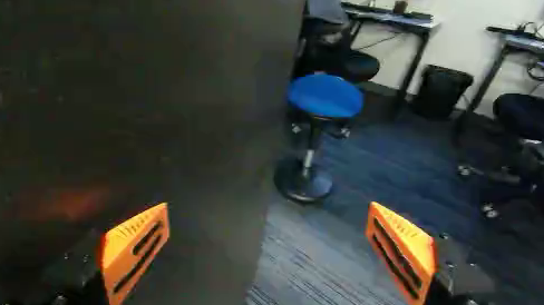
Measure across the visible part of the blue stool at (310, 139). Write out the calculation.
Physical size ≈ 61.0 cm
Endpoints: (291, 199), (332, 76)
Size in pixels = sqrt((332 - 291)^2 + (199 - 76)^2) = 130 px
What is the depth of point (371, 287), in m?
1.026
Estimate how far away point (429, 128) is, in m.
2.254
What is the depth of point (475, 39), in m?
2.206
